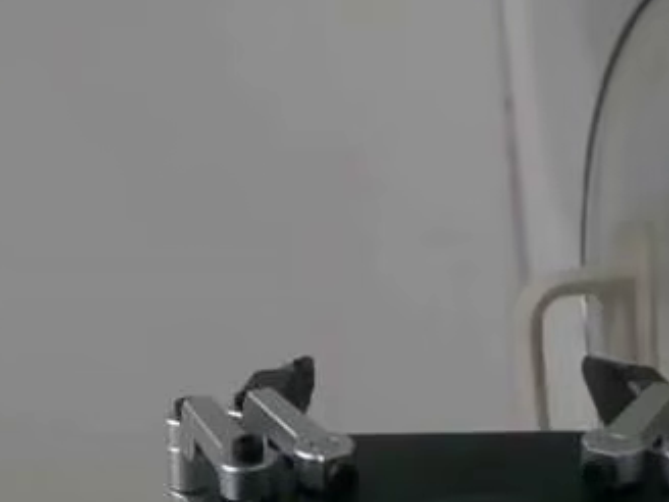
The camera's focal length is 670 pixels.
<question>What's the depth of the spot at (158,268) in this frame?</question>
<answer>Approximately 590 mm</answer>
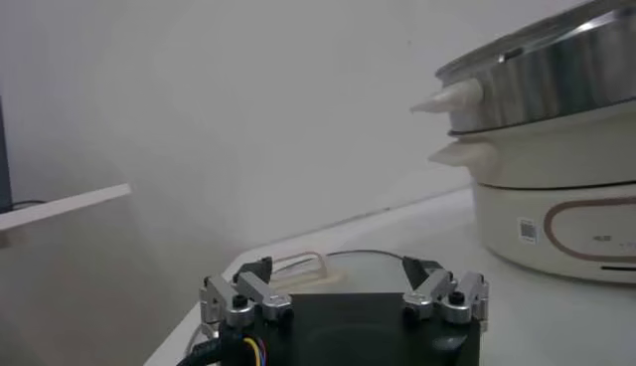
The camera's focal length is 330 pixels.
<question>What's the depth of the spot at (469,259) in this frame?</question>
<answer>Approximately 390 mm</answer>
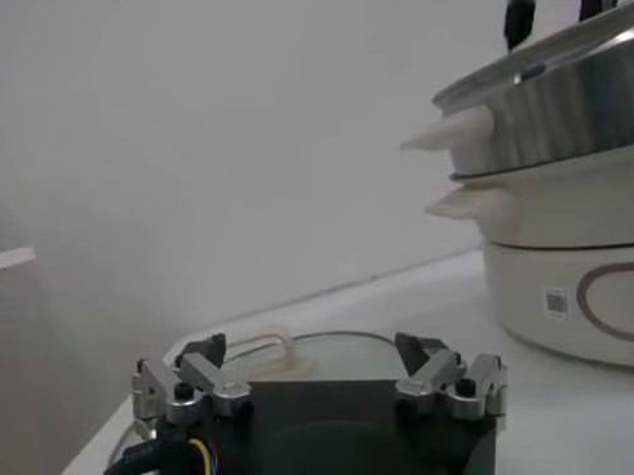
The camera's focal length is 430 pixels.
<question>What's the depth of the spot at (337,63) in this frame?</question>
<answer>Approximately 678 mm</answer>
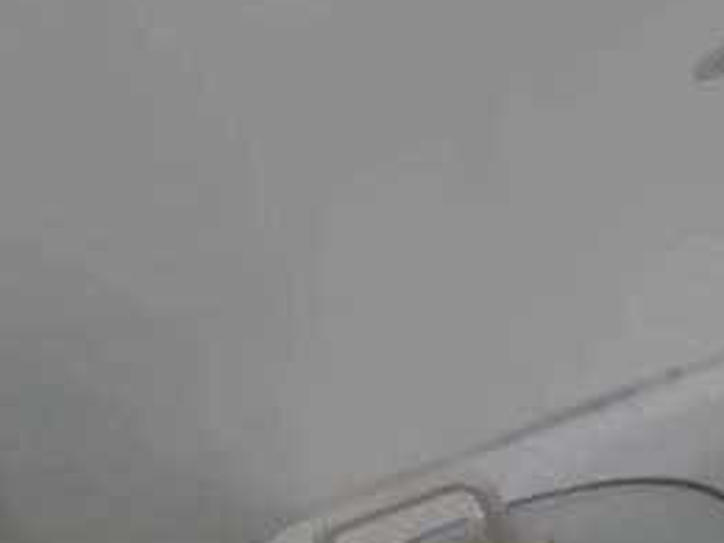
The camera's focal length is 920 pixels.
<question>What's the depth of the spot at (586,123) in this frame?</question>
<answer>Approximately 696 mm</answer>
